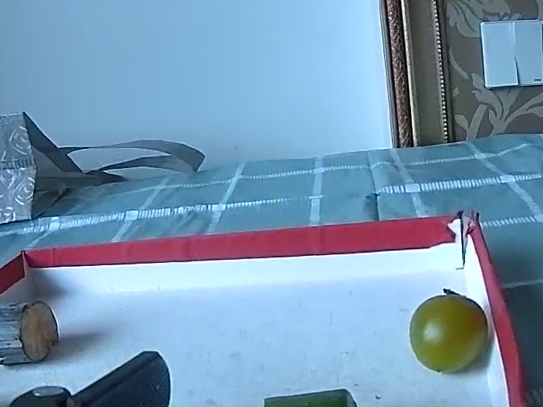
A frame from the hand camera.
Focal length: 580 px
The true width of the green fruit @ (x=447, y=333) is 4cm.
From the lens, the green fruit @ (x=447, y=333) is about 24cm away.
